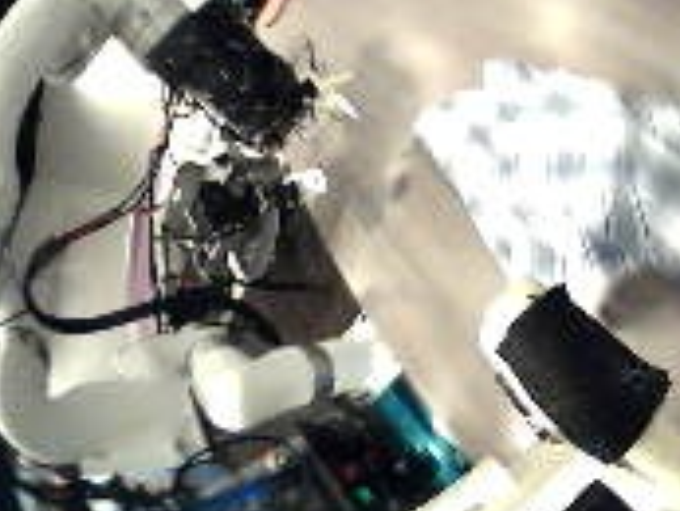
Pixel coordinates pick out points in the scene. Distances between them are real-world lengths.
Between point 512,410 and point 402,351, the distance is 17.3cm.
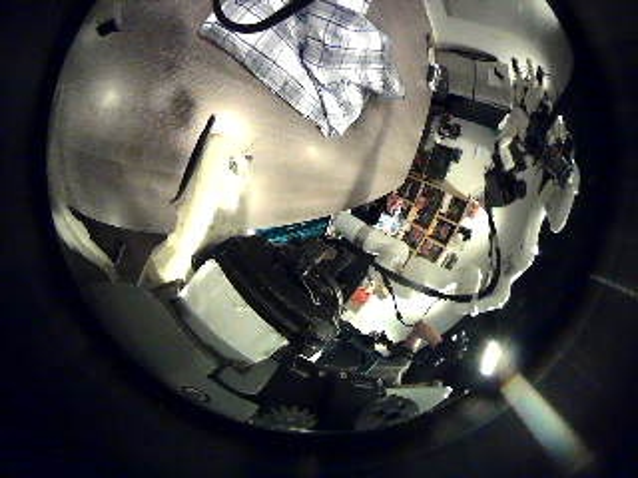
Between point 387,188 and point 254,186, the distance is 66.9cm.
